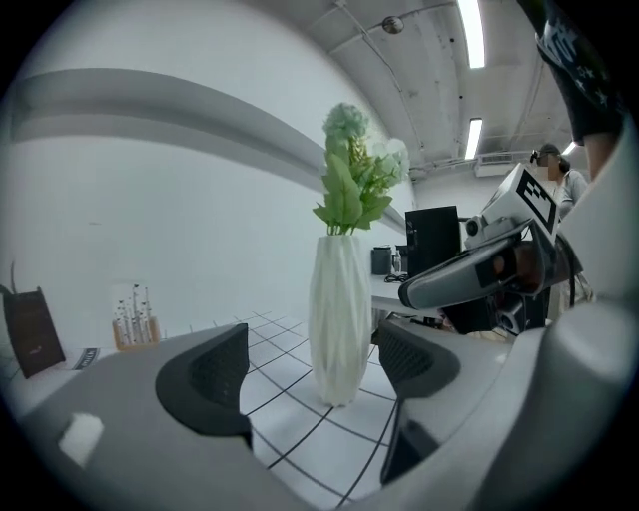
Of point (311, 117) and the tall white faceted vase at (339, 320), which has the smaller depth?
The tall white faceted vase at (339, 320).

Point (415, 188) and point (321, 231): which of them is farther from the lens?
Point (415, 188).

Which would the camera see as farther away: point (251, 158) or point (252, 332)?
Point (251, 158).

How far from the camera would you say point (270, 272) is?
62.0 cm.

